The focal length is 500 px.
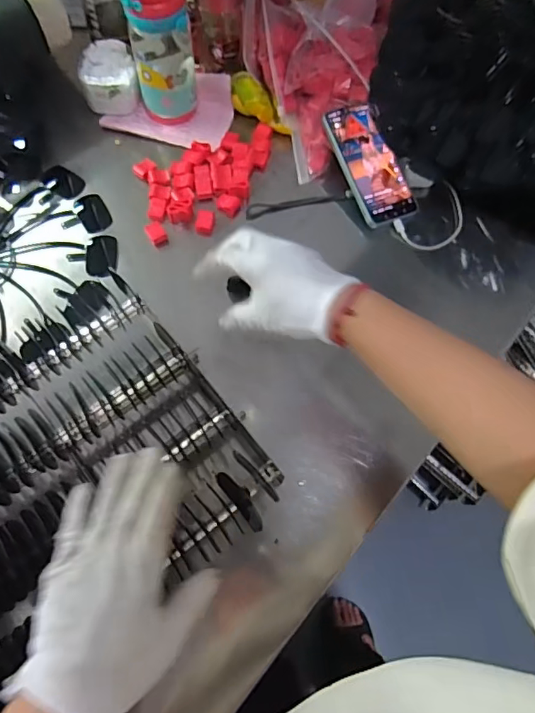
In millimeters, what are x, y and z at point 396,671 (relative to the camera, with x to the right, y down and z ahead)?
(69, 169, 276)

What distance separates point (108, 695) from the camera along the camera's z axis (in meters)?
0.326

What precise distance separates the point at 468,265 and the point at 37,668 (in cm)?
65.0

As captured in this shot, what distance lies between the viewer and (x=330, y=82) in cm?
65.8

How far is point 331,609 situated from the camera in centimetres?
119.7

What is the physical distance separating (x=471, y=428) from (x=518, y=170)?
394 millimetres

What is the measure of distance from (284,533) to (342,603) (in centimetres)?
57.0

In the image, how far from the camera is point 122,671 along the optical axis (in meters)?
0.333

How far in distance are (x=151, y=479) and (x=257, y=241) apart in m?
0.219

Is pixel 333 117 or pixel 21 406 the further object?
pixel 333 117

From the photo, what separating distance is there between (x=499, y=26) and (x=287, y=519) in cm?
70.0

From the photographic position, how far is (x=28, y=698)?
32.0 centimetres

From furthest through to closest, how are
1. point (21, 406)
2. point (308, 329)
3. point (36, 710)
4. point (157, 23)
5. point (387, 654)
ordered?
point (387, 654) → point (157, 23) → point (21, 406) → point (308, 329) → point (36, 710)

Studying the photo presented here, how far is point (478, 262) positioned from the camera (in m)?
0.686

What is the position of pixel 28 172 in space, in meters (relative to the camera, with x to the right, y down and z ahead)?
(-0.341, -0.262, 0.707)

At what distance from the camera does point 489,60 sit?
2.016 feet

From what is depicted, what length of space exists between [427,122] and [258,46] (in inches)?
9.72

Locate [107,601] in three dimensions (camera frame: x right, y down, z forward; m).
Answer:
(-0.107, 0.164, 0.339)

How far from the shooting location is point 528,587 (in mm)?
304

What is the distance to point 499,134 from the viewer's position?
1.995 feet

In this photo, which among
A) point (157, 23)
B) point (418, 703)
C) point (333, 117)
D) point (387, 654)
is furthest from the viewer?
point (387, 654)
